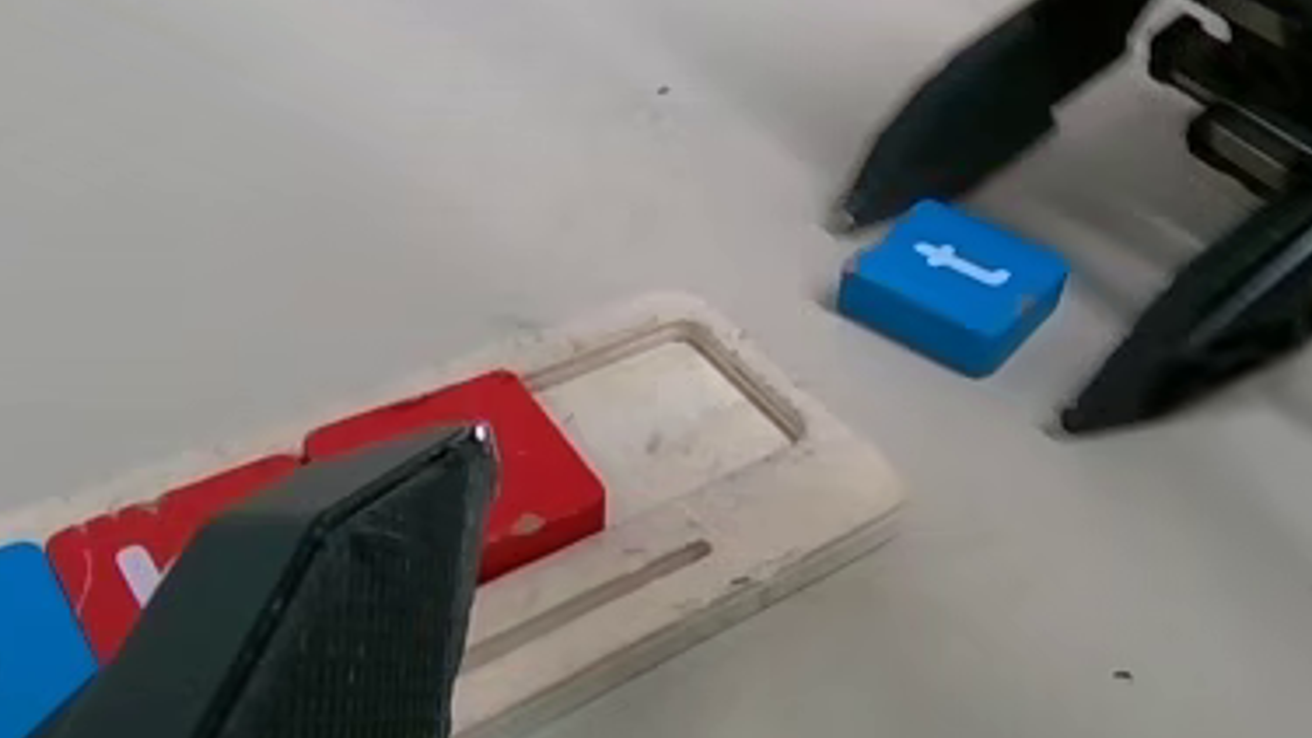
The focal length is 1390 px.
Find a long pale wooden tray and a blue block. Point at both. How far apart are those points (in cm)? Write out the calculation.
Long pale wooden tray: pixel (739, 491), depth ≈ 19.8 cm
Blue block: pixel (960, 288), depth ≈ 23.2 cm
Difference across the image ≈ 4.6 cm
Depth difference = 23.2 - 19.8 = 3.4 cm
Total distance = sqrt(difference across the image^2 + depth difference^2) = sqrt(4.6^2 + 3.4^2) = 5.7 cm
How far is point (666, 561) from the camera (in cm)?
18.5
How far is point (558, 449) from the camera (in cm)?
19.0
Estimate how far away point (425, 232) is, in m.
0.240
